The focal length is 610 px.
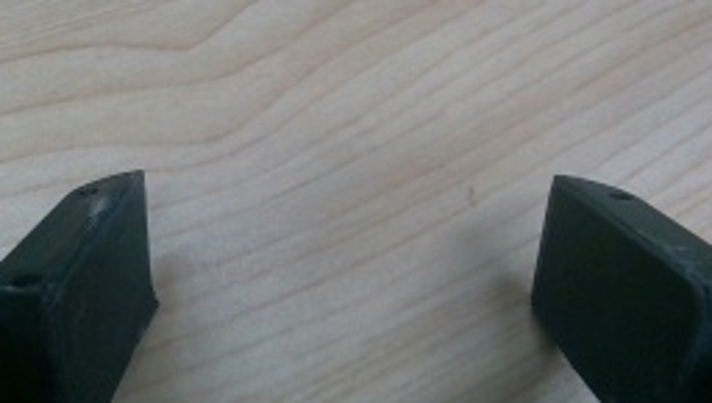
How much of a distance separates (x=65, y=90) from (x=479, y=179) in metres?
0.087

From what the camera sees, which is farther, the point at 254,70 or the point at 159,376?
the point at 254,70

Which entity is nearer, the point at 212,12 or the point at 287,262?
the point at 287,262

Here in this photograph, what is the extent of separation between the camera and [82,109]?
0.119 metres

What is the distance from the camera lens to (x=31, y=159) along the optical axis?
0.113 m

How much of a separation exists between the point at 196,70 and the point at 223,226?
38mm

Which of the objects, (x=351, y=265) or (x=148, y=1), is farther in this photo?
(x=148, y=1)

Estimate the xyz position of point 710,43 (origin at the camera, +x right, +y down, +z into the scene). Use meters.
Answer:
(0.078, -0.035, 0.142)

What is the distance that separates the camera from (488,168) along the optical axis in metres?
0.121

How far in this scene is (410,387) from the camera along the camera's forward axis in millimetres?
101

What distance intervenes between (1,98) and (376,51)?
0.081 m

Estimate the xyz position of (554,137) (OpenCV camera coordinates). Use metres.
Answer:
(0.039, -0.013, 0.126)

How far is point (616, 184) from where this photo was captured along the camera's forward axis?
12.2 cm

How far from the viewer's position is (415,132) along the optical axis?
124 millimetres

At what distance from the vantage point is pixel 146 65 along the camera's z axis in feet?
0.413

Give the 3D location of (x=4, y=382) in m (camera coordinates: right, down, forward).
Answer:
(-0.038, 0.020, 0.061)

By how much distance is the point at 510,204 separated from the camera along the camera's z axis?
118 millimetres

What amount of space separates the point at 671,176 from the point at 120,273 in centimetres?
10.5

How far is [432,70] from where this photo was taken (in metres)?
0.131

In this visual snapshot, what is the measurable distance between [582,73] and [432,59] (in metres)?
0.032
